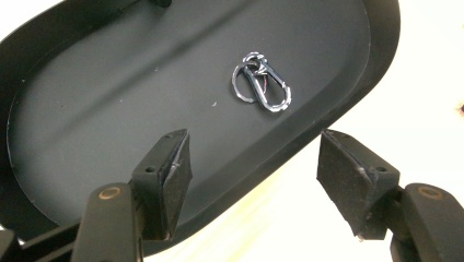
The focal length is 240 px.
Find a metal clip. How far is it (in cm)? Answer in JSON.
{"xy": [255, 60], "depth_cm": 18.2}
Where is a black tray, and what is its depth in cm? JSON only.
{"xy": [116, 67], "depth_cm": 16.5}
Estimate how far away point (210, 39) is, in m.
0.18
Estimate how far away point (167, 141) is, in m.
0.09
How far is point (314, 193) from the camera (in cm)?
18.3
